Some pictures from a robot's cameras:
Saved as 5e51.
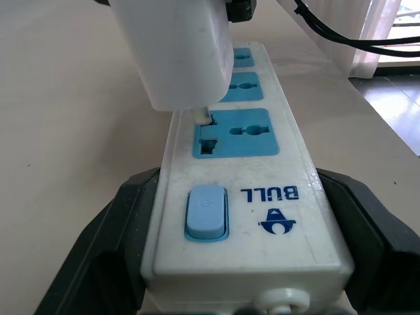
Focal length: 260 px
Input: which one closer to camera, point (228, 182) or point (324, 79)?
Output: Point (228, 182)
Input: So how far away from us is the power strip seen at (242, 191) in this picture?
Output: 3.1in
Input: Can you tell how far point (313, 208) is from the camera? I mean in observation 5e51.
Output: 2.9in
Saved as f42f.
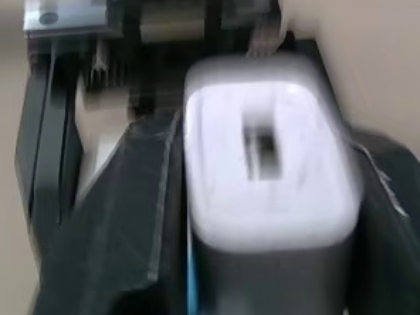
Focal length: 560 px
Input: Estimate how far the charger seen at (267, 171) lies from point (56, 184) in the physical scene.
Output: 3.0in
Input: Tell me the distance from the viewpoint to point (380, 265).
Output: 2.7in
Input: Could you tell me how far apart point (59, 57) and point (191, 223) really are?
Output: 3.9in
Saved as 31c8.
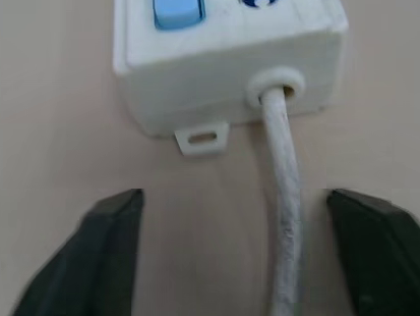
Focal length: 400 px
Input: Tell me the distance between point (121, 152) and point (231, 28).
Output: 2.0in
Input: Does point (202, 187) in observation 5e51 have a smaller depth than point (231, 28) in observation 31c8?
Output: Yes
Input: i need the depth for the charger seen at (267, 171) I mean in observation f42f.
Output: 3.0in
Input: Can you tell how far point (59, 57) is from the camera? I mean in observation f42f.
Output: 6.1in
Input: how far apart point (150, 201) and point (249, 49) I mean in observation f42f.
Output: 3.9in
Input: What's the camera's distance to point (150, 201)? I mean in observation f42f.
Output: 2.8in
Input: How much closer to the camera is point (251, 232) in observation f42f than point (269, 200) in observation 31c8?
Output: 1.7in
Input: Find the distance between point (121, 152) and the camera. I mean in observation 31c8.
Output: 5.0in
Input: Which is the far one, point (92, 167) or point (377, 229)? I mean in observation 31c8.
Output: Point (92, 167)
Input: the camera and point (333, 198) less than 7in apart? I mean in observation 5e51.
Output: Yes
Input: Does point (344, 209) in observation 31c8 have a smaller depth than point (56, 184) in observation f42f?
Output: Yes
